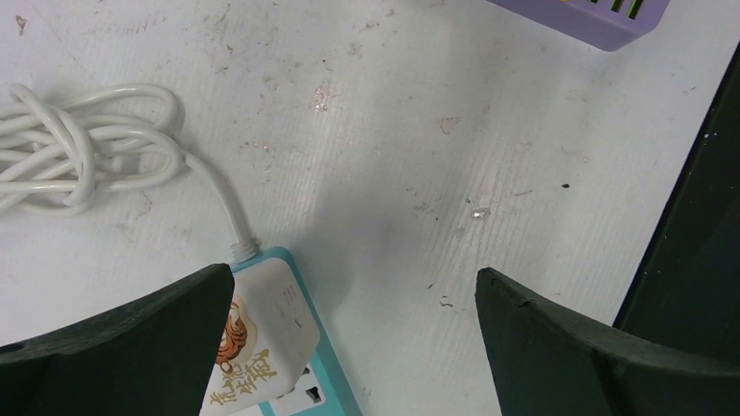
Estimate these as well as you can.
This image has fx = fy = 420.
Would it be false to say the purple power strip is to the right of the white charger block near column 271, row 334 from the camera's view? no
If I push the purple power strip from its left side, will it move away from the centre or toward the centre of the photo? away from the centre
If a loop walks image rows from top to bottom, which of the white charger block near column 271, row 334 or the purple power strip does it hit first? the purple power strip
